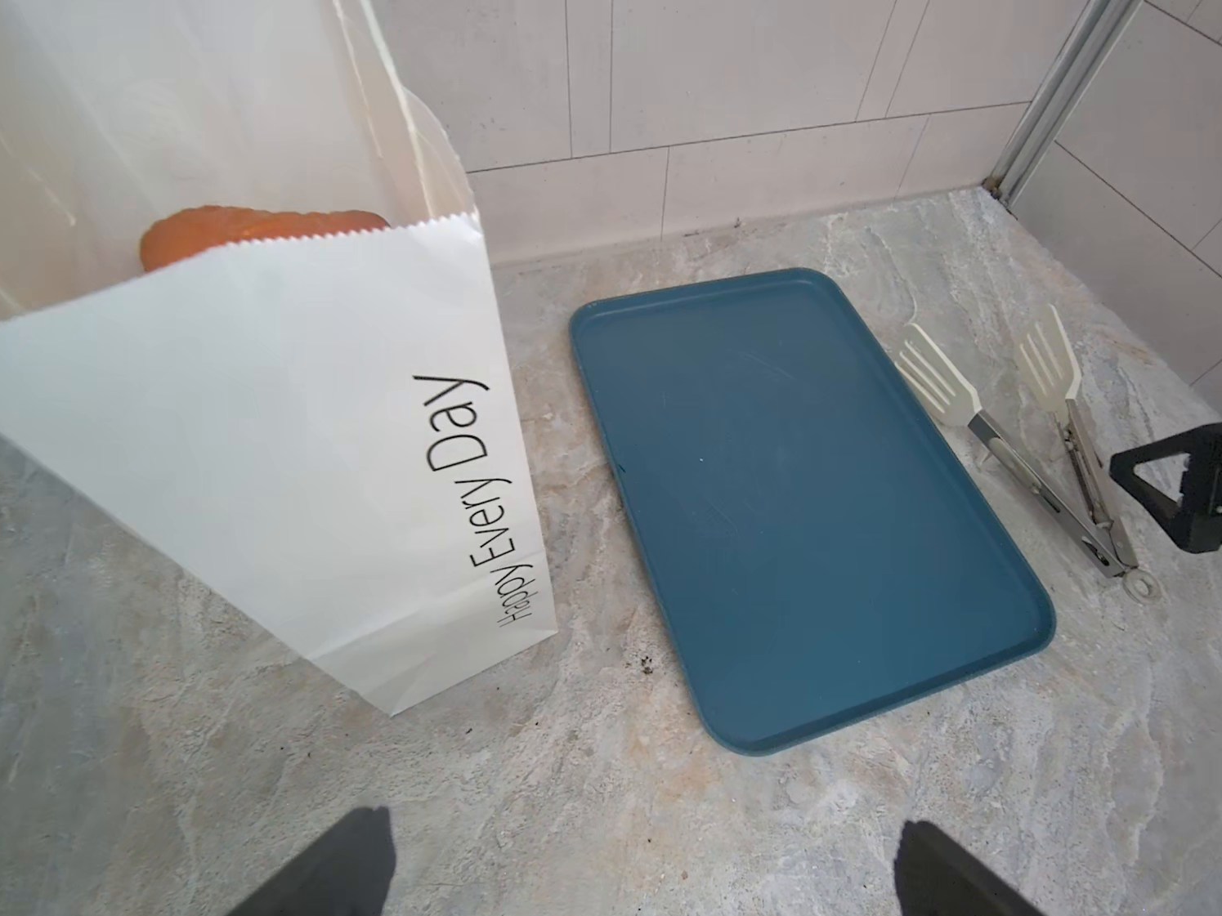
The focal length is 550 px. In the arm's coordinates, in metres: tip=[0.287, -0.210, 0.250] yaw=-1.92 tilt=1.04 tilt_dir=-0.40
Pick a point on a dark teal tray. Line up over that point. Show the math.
Dark teal tray: pixel (844, 583)
Spot straight below the gripper: (603, 879)
Offset right in the image ≈ 0.166 m
Offset up in the image ≈ 0.167 m
Image right, in the arm's axes = (cos(yaw), sin(yaw)) = (cos(-1.92), sin(-1.92)) = (-0.342, -0.940)
Image up, in the arm's axes = (-sin(yaw), cos(yaw)) = (0.940, -0.342)
Move = offset right · image right + offset up · image up = 0.166 · (-0.342, -0.940) + 0.167 · (0.940, -0.342) = (0.100, -0.213) m
New position = tip + move = (0.287, -0.210) + (0.100, -0.213) = (0.387, -0.423) m
Length of the move = √(0.100² + (-0.213)²) = 0.235 m
Lined up before moving (within 0.02 m)? 0.235 ≥ 0.02, so no
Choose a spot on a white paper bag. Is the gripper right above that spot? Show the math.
White paper bag: pixel (266, 396)
Spot straight below the gripper: (603, 879)
Offset right in the image ≈ -0.096 m
Offset up in the image ≈ 0.095 m
Image right, in the arm's axes = (cos(yaw), sin(yaw)) = (cos(-1.92), sin(-1.92)) = (-0.342, -0.940)
Image up, in the arm's axes = (-sin(yaw), cos(yaw)) = (0.940, -0.342)
Move = offset right · image right + offset up · image up = -0.096 · (-0.342, -0.940) + 0.095 · (0.940, -0.342) = (0.122, 0.058) m
New position = tip + move = (0.287, -0.210) + (0.122, 0.058) = (0.409, -0.152) m
Length of the move = √(0.122² + 0.058²) = 0.135 m
Lined up (within 0.02 m)? 0.135 ≥ 0.02, so no
